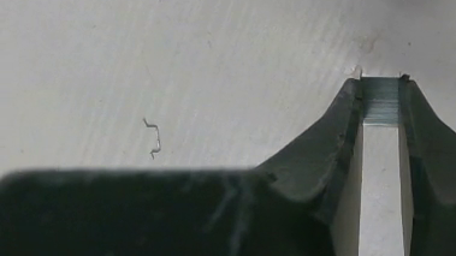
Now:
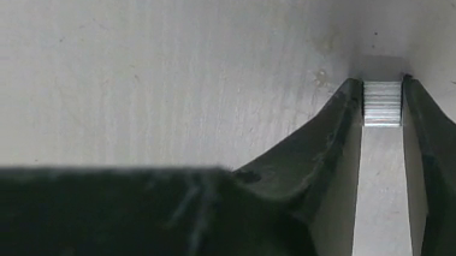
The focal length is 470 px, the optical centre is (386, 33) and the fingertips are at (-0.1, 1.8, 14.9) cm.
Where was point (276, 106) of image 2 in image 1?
[313, 90]
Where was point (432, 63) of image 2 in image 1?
[448, 77]
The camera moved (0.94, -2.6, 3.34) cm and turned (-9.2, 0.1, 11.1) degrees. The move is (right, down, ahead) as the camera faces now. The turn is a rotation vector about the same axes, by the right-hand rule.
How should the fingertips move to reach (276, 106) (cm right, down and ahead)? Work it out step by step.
Same point in image 1: (313, 90)
Lens distortion: small
Without the rotation = (313, 90) rotated by (9.2, -0.1, -11.1) degrees = (318, 28)
Parallax in y = 28 − 106 = -78 px
Pixels from centre = 28 − 33 = -5 px
Depth = (focal length × move down − pixels from centre × move ahead) ÷ parallax = (470 × (-2.6) − (-5) × 3.34) ÷ (-78) = (-1222 − (-16.7)) ÷ (-78) = -1205.3 ÷ (-78) = 15.5 cm
Right of the camera = (x − centre x) × depth ÷ focal length = (276 − 386) × 15.5 ÷ 470 = -3.6 cm
Down from the camera = (y − centre y) × depth ÷ focal length = (106 − 33) × 15.5 ÷ 470 = 2.4 cm
From the fingertips = (right, down, depth) − fingertips = (-3.6, 2.4, 15.5) − (-0.1, 1.8, 14.9) = (-3.5, 0.6, 0.6) cm
Between the fingers? maybe
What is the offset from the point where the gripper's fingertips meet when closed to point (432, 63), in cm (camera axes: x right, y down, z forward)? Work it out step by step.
Same point in image 1: (448, 77)
Lens distortion: small
Without the rotation = (448, 77) rotated by (9.2, -0.1, -11.1) degrees = (447, -11)
Parallax in y = -11 − 63 = -74 px
Pixels from centre = -11 − 33 = -44 px
Depth = (focal length × move down − pixels from centre × move ahead) ÷ parallax = (470 × (-2.6) − (-44) × 3.34) ÷ (-74) = (-1222 − (-146.96)) ÷ (-74) = -1075.04 ÷ (-74) = 14.5 cm
Right of the camera = (x − centre x) × depth ÷ focal length = (432 − 386) × 14.5 ÷ 470 = 1.4 cm
Down from the camera = (y − centre y) × depth ÷ focal length = (63 − 33) × 14.5 ÷ 470 = 0.9 cm
From the fingertips = (right, down, depth) − fingertips = (1.4, 0.9, 14.5) − (-0.1, 1.8, 14.9) = (1.5, -0.9, -0.4) cm
Between the fingers? yes
